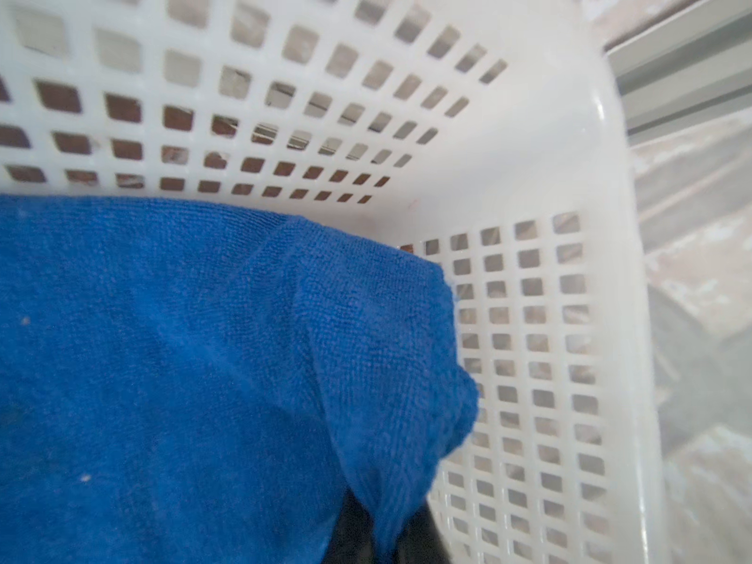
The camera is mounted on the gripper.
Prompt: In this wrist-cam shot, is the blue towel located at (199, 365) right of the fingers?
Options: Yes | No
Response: No

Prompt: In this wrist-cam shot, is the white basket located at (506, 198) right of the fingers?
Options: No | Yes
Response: Yes

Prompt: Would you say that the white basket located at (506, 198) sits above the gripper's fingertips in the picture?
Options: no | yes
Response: yes

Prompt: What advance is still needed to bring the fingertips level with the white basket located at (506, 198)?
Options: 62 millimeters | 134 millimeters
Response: 62 millimeters

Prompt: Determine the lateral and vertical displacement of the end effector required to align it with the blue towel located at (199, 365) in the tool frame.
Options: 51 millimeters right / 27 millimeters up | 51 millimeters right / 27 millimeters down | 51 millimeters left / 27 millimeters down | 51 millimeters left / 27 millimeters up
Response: 51 millimeters left / 27 millimeters up

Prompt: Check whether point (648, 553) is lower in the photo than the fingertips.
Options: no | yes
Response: yes

